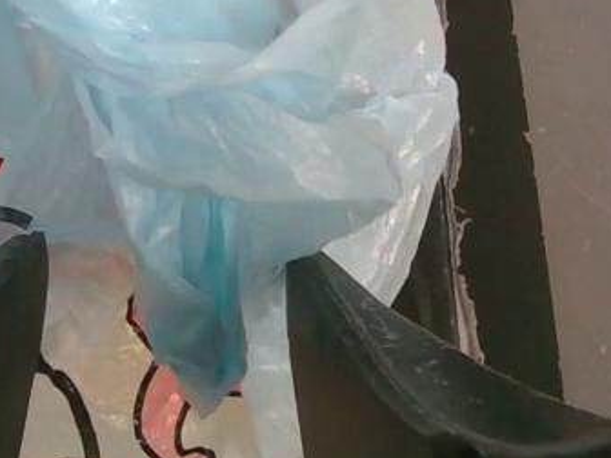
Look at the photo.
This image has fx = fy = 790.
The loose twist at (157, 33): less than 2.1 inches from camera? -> No.
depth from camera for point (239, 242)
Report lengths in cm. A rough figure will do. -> 13 centimetres.
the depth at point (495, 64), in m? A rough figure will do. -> 0.42 metres.
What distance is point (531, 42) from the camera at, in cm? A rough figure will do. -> 43 centimetres.
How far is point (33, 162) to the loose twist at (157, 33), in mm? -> 51 millimetres.
